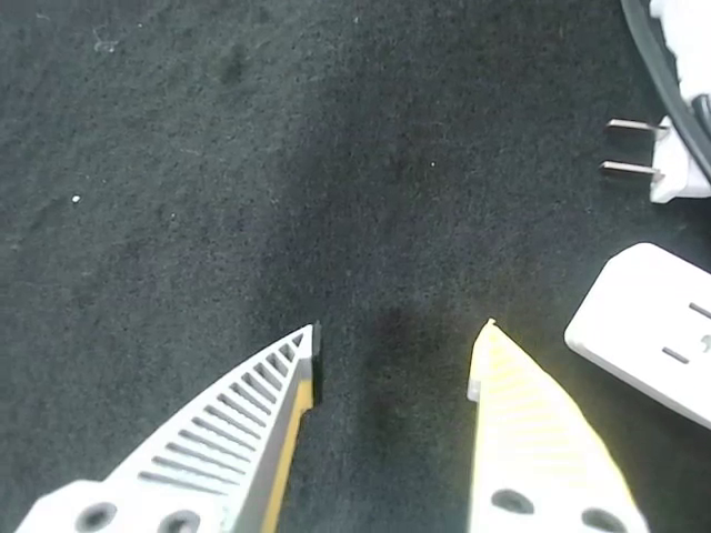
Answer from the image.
Measured from the camera, the spot at pixel x=660, y=141 is 13 centimeters away.
The Euclidean distance from the spot at pixel x=523, y=248 to the spot at pixel x=123, y=485 measures 11 centimeters.
The spot at pixel x=123, y=485 has a depth from the camera of 7 centimeters.
